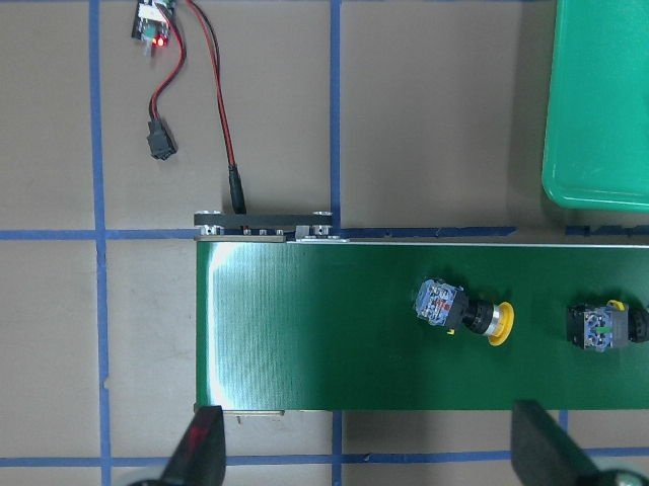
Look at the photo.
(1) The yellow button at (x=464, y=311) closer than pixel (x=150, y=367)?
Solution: Yes
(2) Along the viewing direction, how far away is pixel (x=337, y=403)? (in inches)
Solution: 15.8 in
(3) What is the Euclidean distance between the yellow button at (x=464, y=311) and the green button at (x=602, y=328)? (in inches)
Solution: 4.7 in
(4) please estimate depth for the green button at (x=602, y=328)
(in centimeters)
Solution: 39.6 cm
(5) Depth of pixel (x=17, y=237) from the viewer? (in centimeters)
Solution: 46.2 cm
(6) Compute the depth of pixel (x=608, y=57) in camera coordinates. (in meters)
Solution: 0.455 m
